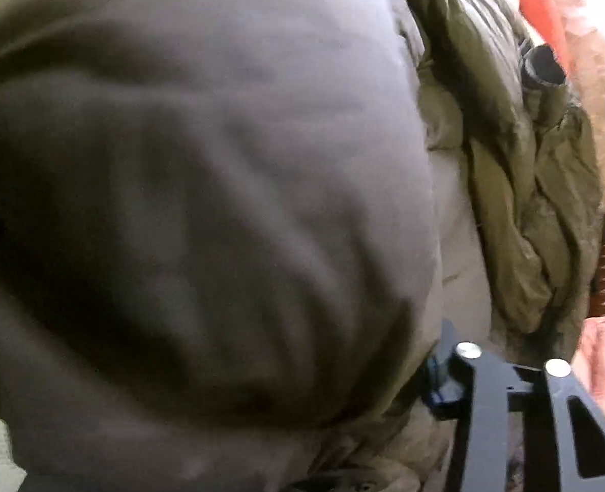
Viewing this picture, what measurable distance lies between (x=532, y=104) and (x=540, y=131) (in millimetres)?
23

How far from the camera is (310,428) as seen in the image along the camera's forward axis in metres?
0.075

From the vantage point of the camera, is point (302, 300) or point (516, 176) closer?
point (302, 300)

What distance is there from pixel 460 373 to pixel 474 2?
22.2 cm

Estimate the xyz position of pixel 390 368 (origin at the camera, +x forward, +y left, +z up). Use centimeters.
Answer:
(7.3, -2.1, -3.2)

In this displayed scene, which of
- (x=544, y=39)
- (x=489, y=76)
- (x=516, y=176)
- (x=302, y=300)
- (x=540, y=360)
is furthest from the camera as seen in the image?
(x=544, y=39)

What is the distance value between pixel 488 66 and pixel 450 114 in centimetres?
4.2

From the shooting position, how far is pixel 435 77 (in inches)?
6.05

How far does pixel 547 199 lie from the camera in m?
0.192

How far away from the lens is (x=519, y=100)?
0.524 ft

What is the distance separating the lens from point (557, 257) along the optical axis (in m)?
0.192

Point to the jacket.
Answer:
(193,173)

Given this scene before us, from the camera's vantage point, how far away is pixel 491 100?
15.3cm

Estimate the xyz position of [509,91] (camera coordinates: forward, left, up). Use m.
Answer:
(0.148, -0.130, 0.096)

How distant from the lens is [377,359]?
7.4 cm

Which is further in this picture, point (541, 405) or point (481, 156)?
point (481, 156)

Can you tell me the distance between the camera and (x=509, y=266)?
191mm

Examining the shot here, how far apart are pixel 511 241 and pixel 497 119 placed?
3.39 inches
